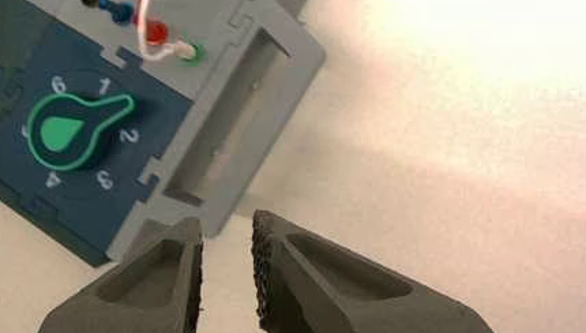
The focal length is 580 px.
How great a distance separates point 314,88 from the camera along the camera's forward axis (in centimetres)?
38.5

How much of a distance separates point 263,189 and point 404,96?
10.7cm

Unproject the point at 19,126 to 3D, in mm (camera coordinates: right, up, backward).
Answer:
(-158, 23, -314)

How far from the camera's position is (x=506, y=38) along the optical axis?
375 millimetres

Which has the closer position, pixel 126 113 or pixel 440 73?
pixel 126 113

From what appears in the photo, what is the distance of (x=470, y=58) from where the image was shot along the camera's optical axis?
14.83 inches

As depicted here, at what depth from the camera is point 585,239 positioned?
373 mm

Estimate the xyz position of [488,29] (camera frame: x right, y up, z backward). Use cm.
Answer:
(11.8, 8.5, -37.6)

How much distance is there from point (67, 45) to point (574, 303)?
331mm

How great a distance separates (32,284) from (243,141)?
0.22 m

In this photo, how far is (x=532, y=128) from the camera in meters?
0.38

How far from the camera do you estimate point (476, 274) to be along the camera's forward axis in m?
0.38

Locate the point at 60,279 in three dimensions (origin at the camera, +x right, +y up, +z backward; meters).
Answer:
(-0.168, -0.082, -0.401)

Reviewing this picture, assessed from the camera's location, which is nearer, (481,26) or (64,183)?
(64,183)

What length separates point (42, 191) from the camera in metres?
0.31

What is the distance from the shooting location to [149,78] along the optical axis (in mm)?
307

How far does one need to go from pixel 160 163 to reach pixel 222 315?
0.14 meters

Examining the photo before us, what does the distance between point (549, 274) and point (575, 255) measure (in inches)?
0.72

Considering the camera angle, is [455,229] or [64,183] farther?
[455,229]

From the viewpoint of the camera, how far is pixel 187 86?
30.5cm

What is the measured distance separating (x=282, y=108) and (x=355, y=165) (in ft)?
0.32
